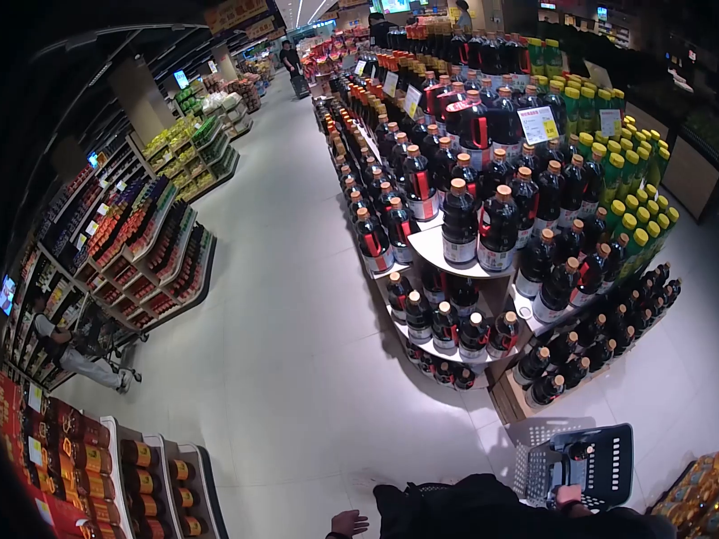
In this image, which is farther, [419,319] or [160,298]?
[160,298]

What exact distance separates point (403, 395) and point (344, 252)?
43.04 inches

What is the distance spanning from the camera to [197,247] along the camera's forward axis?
2.36 meters

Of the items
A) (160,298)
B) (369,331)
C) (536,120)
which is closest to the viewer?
(536,120)

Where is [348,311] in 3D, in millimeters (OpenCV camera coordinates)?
(-73, 279, 1828)

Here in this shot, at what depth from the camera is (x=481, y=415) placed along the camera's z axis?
124.3 centimetres

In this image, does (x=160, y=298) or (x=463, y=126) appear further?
(x=160, y=298)

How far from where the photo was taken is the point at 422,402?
1387 millimetres

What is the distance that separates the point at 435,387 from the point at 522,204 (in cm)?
112.7

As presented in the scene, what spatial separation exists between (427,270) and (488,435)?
1.02m

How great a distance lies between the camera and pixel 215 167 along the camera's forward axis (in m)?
3.34

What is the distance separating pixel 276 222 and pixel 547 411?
2.56 m

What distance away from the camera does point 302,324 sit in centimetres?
182.8

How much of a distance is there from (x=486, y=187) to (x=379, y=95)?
0.82 m

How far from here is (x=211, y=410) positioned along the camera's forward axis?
1.62m

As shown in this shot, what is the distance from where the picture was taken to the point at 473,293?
85.6 cm

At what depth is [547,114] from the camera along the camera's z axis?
57.7cm

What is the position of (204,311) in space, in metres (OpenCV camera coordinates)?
(-1.423, 0.362, 2.212)

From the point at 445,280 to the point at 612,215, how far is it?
668 millimetres

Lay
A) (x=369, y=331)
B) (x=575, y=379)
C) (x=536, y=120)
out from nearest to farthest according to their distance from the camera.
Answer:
(x=536, y=120) < (x=575, y=379) < (x=369, y=331)

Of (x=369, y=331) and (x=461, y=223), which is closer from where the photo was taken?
(x=461, y=223)

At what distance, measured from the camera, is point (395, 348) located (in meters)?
1.63

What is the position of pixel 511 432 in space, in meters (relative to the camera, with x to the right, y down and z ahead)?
(0.792, 0.879, 1.123)
